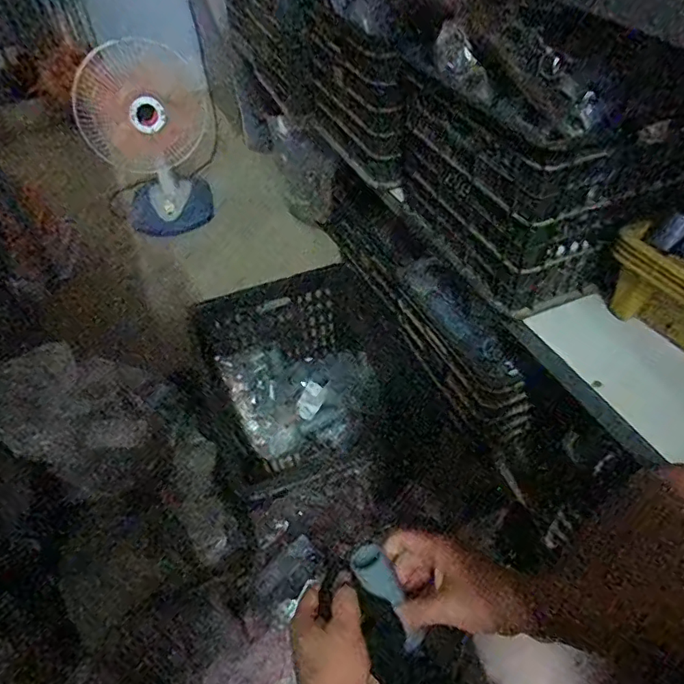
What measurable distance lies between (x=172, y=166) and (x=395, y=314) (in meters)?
1.040

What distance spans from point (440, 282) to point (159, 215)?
1.125 metres

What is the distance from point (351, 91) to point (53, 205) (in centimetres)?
103.2

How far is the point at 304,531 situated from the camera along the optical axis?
2.754 ft

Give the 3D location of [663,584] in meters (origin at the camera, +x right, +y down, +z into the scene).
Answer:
(0.274, 0.207, 0.463)

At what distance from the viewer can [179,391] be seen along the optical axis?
1070 mm

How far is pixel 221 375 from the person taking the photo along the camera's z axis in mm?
1138

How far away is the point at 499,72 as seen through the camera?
2.336 feet

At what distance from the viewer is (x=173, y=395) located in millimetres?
1060

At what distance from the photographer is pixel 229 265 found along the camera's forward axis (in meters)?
1.816

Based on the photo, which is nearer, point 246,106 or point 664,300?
point 664,300

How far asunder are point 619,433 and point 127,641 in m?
0.701

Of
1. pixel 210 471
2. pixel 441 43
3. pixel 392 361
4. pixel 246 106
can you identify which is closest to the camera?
pixel 441 43

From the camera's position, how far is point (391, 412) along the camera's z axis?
3.835 ft

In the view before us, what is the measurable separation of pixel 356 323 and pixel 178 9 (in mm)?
1536

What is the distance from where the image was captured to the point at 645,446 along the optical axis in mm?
669

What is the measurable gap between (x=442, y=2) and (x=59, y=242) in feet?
4.044

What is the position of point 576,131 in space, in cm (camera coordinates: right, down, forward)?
(29.3, -26.3, 67.7)

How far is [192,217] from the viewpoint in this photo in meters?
1.816

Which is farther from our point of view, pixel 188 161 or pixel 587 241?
pixel 188 161

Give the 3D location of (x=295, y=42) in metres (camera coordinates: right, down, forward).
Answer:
(-0.104, -0.667, 1.207)

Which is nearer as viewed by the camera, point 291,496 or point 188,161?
point 291,496

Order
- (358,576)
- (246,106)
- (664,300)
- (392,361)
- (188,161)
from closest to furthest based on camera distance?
(358,576)
(664,300)
(392,361)
(188,161)
(246,106)
